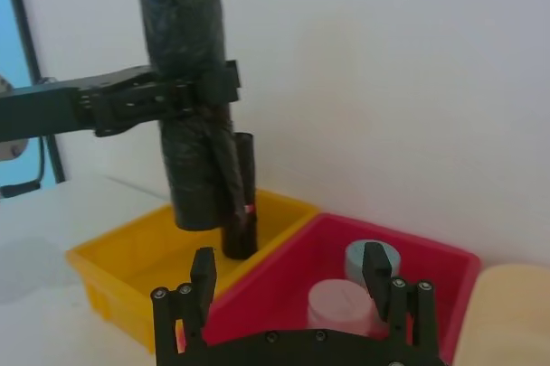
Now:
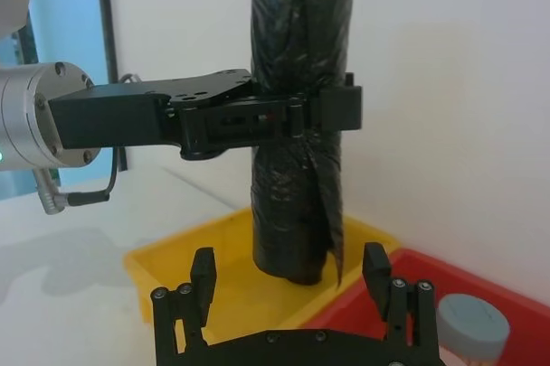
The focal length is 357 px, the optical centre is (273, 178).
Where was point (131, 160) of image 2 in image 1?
[69, 172]
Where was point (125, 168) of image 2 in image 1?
[63, 179]
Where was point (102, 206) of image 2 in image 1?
[42, 217]
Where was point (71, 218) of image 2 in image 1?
[10, 232]
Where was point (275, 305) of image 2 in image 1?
[216, 277]
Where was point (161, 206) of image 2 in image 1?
[102, 210]
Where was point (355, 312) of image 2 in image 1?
[281, 268]
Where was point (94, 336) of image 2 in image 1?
[47, 331]
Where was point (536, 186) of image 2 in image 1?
[410, 144]
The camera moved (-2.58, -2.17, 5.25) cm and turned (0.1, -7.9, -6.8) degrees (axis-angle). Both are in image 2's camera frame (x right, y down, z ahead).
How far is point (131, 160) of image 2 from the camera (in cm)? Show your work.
In image 1: (69, 172)
Lens distortion: small
With the camera's turn undone = (69, 172) rotated by (-0.1, 7.9, 6.8) degrees = (132, 153)
Shift in y = 153 - 160 = -7 px, too small to triangulate
Depth ≈ 87.2 cm
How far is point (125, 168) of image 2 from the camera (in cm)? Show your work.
In image 1: (63, 179)
Lens distortion: small
With the camera's turn undone = (63, 179) rotated by (-0.1, 7.9, 6.8) degrees = (126, 159)
Shift in y = 159 - 168 = -9 px, too small to triangulate
Depth ≈ 89.2 cm
